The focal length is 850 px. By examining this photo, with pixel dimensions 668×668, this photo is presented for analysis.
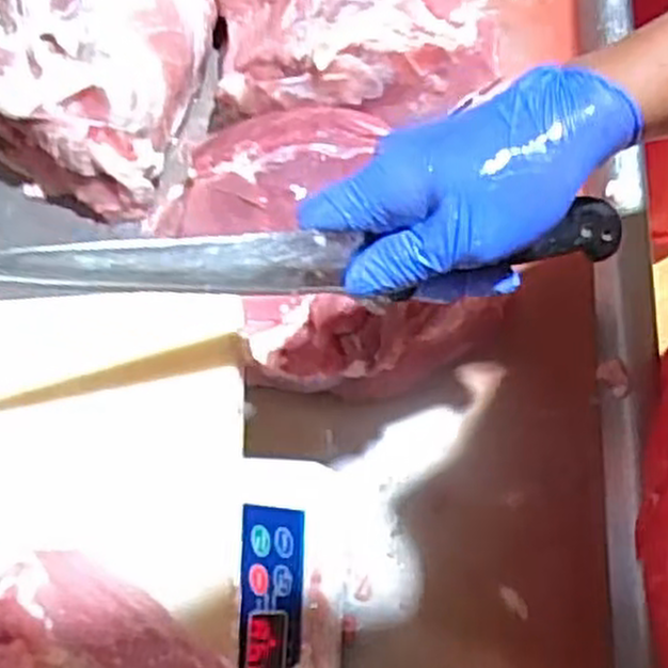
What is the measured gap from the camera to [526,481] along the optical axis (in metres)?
0.584

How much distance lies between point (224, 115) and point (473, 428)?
316 mm

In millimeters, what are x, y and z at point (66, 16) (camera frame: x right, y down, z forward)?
(-183, -222, 646)

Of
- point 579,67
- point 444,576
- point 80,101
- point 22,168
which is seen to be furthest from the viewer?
point 22,168

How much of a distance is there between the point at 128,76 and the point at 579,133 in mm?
380

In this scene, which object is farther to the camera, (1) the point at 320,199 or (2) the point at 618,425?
(2) the point at 618,425

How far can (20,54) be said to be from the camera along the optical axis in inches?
25.39

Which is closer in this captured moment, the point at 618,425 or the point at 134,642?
the point at 134,642

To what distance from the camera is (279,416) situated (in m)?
0.623

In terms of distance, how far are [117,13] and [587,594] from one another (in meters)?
0.513

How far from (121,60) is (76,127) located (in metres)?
0.056

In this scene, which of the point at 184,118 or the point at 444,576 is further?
the point at 184,118

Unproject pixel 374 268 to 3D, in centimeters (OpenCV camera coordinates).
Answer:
(1.9, -2.8, 37.4)

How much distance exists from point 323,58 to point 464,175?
1.000 ft

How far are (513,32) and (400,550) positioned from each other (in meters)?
0.437

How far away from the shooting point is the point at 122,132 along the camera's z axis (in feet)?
2.090

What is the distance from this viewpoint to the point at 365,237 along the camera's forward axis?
0.379m

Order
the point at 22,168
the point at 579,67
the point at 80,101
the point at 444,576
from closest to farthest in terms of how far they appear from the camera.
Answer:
the point at 579,67
the point at 444,576
the point at 80,101
the point at 22,168

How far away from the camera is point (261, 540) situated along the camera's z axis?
51.0cm

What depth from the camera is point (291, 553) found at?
0.522 m

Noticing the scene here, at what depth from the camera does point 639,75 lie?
0.346 metres

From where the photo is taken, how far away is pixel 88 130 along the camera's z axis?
2.073ft

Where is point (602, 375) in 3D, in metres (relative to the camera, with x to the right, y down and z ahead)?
(0.193, 0.029, 0.592)
